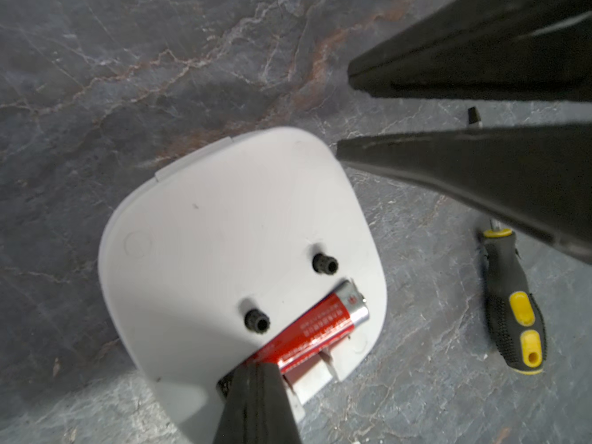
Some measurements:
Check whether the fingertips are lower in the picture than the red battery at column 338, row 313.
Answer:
Yes.
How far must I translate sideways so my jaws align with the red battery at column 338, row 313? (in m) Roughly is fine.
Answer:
Roughly 0.03 m to the right for the red battery at column 338, row 313.
